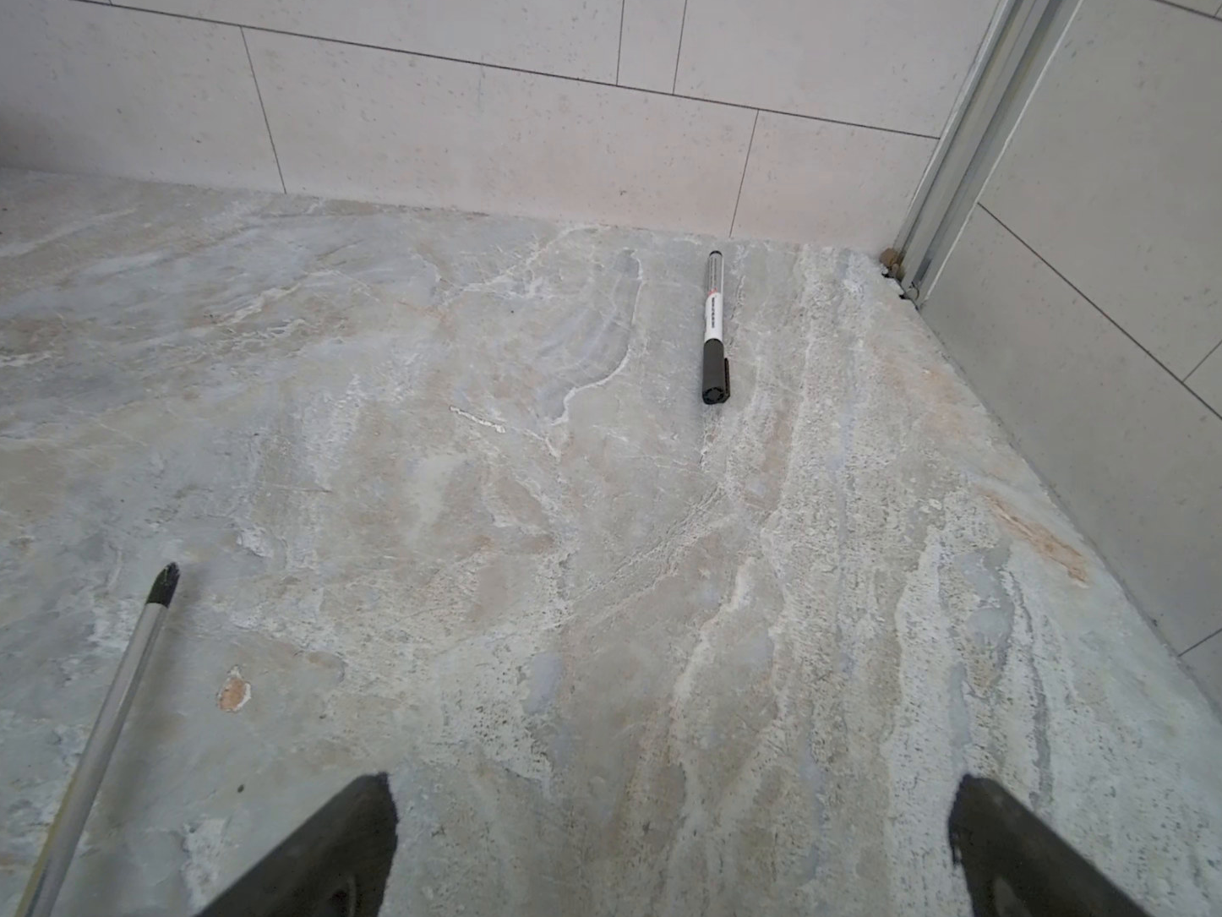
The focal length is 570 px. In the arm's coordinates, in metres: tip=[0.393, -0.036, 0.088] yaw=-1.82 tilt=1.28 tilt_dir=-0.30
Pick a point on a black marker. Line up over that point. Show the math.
Black marker: pixel (717, 368)
Spot straight below the gripper: (637, 902)
Offset right in the picture ≈ 0.027 m
Offset up in the picture ≈ 0.211 m
Picture right, in the arm's axes = (cos(yaw), sin(yaw)) = (cos(-1.82), sin(-1.82)) = (-0.247, -0.969)
Picture up, in the arm's axes = (-sin(yaw), cos(yaw)) = (0.969, -0.247)
Move = offset right · picture right + offset up · picture up = 0.027 · (-0.247, -0.969) + 0.211 · (0.969, -0.247) = (0.198, -0.078) m
Goal = tip + move = (0.393, -0.036) + (0.198, -0.078) = (0.591, -0.114) m
Distance to move = √(0.198² + (-0.078)²) = 0.213 m
Already lined up (within 0.02 m)? 0.213 ≥ 0.02, so no
